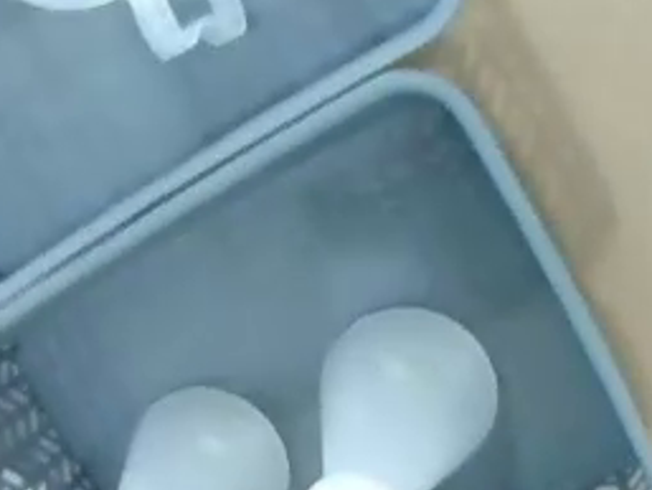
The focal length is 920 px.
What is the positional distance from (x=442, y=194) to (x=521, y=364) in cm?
8.8

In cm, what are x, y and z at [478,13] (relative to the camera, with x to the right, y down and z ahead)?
(6.6, -10.3, 39.5)

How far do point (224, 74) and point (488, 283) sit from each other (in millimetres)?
154

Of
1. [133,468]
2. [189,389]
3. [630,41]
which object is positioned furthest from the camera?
[189,389]

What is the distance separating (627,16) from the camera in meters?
0.379

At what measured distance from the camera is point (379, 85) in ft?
0.923

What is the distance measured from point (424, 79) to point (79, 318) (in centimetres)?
26.5

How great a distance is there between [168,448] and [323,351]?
0.088 m

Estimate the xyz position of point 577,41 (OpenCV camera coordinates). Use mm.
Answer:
(108, -91, 387)

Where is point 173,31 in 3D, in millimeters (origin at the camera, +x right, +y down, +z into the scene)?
(-55, -78, 325)

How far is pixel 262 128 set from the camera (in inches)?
11.68

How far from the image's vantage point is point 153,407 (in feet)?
1.495

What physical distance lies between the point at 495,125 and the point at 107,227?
0.182 metres

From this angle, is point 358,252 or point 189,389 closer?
point 358,252

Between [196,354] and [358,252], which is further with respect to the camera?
[196,354]

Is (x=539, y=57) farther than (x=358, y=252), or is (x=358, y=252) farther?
(x=358, y=252)

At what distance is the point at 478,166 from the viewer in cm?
40.4

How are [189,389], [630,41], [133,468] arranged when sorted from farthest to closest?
[189,389] → [133,468] → [630,41]

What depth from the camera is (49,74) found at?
0.441m

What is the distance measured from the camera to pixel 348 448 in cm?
34.8

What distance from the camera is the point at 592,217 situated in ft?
1.326

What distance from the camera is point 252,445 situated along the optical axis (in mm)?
438

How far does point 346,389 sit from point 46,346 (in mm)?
187
